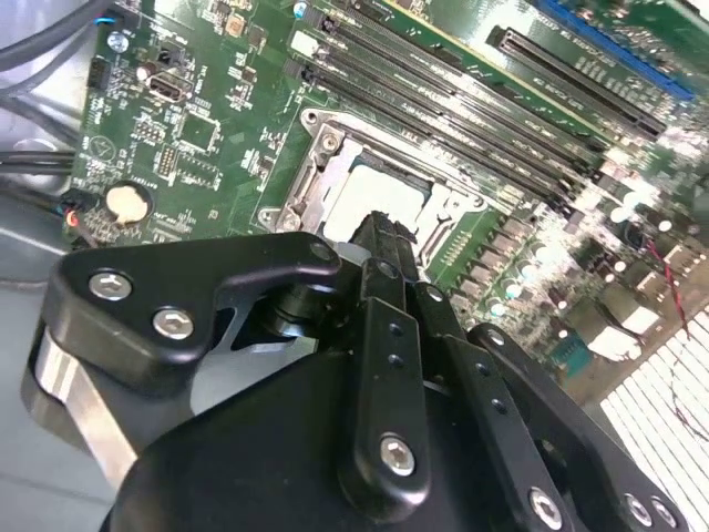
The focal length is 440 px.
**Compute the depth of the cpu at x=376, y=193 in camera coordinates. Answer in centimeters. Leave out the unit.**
21.5

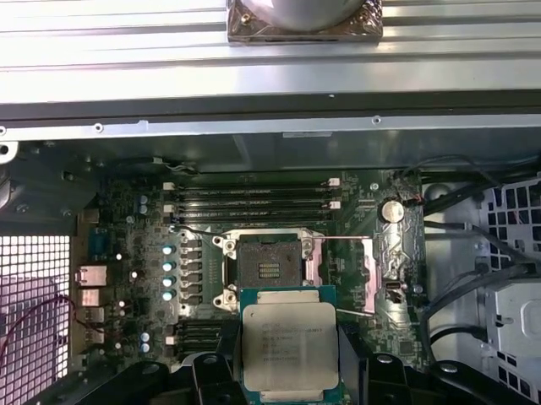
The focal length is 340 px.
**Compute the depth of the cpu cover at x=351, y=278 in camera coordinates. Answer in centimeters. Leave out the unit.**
30.5

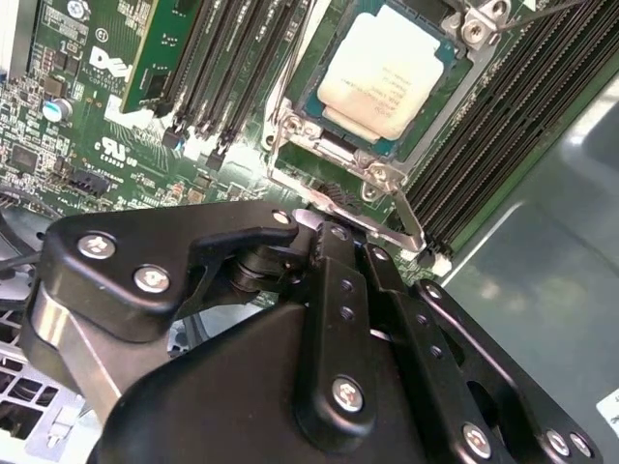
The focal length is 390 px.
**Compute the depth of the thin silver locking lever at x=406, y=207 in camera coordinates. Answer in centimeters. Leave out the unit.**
18.5

